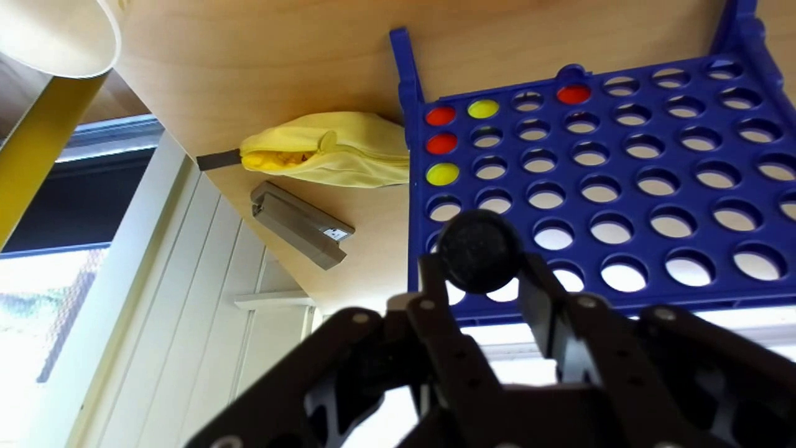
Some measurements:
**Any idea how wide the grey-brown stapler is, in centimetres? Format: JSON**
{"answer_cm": 6}

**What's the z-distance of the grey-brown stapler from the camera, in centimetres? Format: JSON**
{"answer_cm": 57}

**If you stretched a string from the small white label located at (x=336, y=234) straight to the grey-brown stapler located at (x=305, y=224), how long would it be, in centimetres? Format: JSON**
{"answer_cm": 5}

